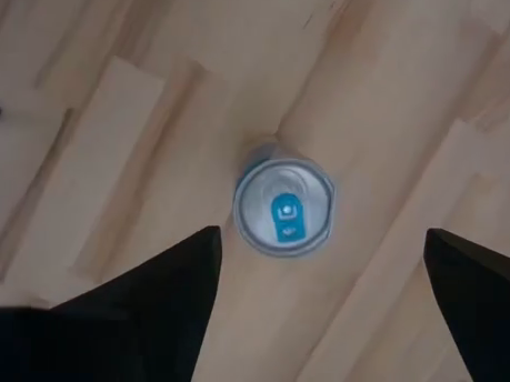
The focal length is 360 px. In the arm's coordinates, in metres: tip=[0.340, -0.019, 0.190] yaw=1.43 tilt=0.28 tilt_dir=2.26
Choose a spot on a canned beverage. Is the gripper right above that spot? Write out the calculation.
Canned beverage: pixel (283, 198)
Where the gripper would land: (295, 206)
Error right in the picture: about -0.006 m
Error up in the picture: about 0.004 m
Picture right, in the arm's axes = (cos(yaw), sin(yaw)) = (cos(1.43), sin(1.43)) = (0.140, 0.990)
Picture up, in the arm's axes = (-sin(yaw), cos(yaw)) = (-0.990, 0.140)
Move = error right * picture right + error up * picture up = -0.006 * (0.140, 0.990) + 0.004 * (-0.990, 0.140) = (-0.005, -0.005) m
Goal = tip + move = (0.340, -0.019) + (-0.005, -0.005) = (0.335, -0.024) m
Length of the move = sqrt((-0.005)^2 + (-0.005)^2) = 0.007 m
Lined up (within 0.02 m)? 0.007 < 0.02, so yes
